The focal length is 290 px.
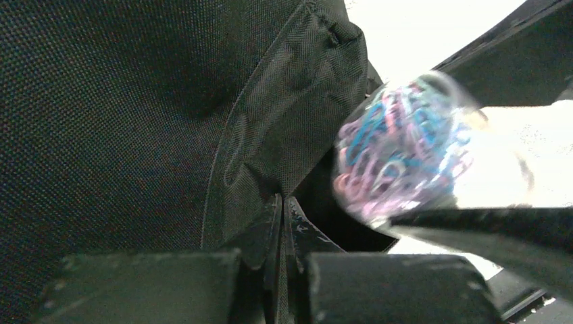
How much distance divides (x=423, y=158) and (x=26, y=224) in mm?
132

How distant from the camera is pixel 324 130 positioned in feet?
0.52

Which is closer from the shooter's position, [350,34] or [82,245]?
[82,245]

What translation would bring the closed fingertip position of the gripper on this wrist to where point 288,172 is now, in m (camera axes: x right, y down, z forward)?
(0.002, -0.015, 0.010)

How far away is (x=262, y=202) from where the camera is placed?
0.538 ft

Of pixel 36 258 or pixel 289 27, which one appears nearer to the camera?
pixel 36 258

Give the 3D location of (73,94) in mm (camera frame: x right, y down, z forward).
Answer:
(-67, -22, 90)

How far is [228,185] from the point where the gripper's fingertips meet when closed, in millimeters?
34

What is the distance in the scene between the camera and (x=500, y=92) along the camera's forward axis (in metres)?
0.11

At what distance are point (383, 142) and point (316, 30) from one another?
7.5cm

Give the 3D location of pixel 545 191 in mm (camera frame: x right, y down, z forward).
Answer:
(237, 24, 265)

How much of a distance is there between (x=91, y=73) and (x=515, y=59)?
0.14 metres

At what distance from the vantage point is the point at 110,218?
0.12m

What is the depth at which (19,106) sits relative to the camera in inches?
3.14

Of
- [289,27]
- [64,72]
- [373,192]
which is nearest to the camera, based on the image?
[64,72]

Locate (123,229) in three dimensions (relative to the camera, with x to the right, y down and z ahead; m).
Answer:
(-0.069, 0.027, 0.121)

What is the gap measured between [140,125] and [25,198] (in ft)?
0.14

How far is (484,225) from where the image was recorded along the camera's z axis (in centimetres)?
7.6

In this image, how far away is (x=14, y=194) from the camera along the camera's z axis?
0.09 m

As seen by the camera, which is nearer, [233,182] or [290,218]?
[290,218]

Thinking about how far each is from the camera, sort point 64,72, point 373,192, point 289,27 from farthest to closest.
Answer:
point 289,27
point 373,192
point 64,72

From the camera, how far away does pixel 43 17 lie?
0.08m

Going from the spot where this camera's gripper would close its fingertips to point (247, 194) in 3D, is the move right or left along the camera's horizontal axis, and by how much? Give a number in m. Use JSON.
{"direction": "left", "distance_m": 0.020}

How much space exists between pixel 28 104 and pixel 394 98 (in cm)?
11.9

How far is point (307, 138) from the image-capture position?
0.519ft

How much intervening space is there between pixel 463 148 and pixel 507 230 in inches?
1.34

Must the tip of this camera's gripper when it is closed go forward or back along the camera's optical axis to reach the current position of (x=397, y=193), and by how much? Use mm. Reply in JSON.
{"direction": "back", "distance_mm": 47}
